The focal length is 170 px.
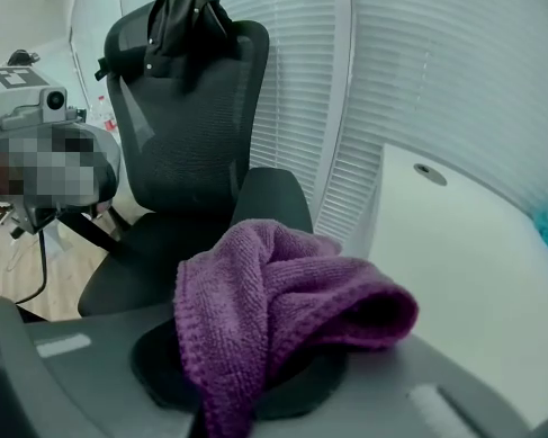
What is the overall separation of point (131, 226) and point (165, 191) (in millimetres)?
211

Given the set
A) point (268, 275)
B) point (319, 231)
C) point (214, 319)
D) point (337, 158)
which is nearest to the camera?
point (214, 319)

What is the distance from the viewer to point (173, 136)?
38.9 centimetres

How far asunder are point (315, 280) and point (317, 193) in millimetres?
486

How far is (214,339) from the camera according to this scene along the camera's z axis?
52 millimetres

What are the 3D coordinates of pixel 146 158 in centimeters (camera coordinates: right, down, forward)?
(-37.9, -18.2, 40.7)

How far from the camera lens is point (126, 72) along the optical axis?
27.1cm

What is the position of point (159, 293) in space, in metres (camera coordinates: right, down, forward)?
(-0.278, 0.192, 0.350)

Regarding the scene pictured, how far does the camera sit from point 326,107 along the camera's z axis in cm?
38.2

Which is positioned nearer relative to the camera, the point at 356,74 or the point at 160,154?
the point at 356,74

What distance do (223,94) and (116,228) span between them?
118.7 cm

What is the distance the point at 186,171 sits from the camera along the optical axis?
0.442m

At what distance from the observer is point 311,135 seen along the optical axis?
0.455 m

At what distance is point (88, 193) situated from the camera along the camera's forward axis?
0.060 m

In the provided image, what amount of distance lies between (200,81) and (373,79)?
1.344 ft

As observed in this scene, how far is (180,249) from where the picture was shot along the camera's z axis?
45.3cm

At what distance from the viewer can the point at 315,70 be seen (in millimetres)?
333

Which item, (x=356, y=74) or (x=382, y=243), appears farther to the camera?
(x=356, y=74)

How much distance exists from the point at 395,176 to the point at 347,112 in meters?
0.223

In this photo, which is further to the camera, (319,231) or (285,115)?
(319,231)

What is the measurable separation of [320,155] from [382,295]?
46.6 cm

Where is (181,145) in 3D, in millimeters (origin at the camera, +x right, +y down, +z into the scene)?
(-252, -204, 403)

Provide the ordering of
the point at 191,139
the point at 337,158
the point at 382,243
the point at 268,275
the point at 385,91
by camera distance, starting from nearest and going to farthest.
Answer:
the point at 268,275 < the point at 382,243 < the point at 385,91 < the point at 191,139 < the point at 337,158
